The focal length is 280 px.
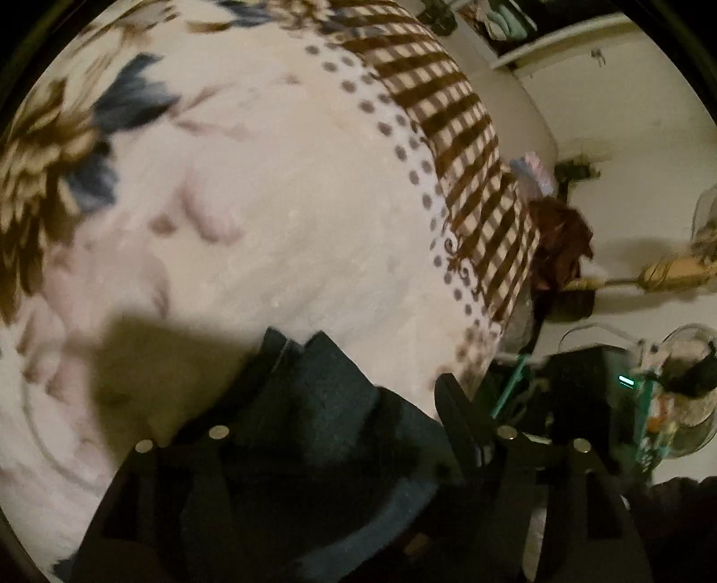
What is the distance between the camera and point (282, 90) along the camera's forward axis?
0.356 feet

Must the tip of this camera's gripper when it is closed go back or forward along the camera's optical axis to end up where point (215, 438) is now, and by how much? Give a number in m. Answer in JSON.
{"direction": "back", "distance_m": 0.057}

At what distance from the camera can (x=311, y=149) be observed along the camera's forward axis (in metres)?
0.122

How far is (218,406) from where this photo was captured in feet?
0.356

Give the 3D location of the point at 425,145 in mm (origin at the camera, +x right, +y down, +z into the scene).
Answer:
(47, -115, 168)

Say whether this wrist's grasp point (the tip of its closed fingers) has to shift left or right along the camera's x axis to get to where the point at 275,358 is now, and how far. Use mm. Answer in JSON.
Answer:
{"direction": "left", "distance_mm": 40}

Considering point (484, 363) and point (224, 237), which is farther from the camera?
point (484, 363)

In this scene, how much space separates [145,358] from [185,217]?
62 millimetres

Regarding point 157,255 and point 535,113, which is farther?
point 535,113

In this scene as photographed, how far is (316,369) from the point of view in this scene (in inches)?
5.29

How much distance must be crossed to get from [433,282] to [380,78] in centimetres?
15.9

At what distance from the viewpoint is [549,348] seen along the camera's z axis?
94.7 cm

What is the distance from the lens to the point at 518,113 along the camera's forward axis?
133.8 centimetres

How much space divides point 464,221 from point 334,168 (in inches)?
5.55

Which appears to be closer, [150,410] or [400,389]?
[150,410]

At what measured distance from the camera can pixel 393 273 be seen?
0.558 feet

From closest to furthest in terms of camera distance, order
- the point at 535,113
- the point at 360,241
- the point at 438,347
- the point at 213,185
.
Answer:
the point at 213,185, the point at 360,241, the point at 438,347, the point at 535,113

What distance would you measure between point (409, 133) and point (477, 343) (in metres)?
0.188

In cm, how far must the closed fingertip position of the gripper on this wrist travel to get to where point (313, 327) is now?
3.6

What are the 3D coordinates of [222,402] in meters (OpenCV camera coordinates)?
(-0.065, 0.045, 0.110)

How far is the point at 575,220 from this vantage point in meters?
0.892

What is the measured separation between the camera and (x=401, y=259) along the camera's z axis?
0.567 ft

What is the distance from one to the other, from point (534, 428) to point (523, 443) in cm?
62.6

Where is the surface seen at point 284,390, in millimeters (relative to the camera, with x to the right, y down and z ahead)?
(-34, 38, 115)

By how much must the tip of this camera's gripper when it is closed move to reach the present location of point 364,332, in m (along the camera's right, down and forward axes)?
(0.002, -0.018, 0.035)

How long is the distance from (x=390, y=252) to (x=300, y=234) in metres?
0.060

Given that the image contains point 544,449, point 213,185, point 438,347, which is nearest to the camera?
point 544,449
